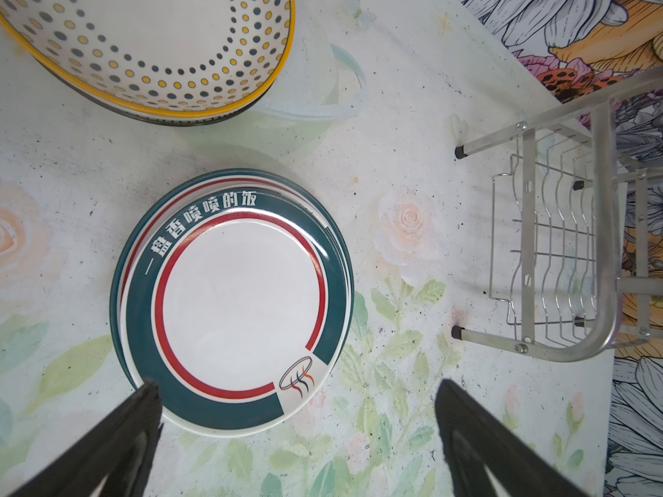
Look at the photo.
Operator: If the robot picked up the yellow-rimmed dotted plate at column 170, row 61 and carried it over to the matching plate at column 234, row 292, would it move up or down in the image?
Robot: Down
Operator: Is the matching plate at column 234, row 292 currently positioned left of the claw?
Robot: Yes
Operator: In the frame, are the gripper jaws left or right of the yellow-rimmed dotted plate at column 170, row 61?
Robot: Right
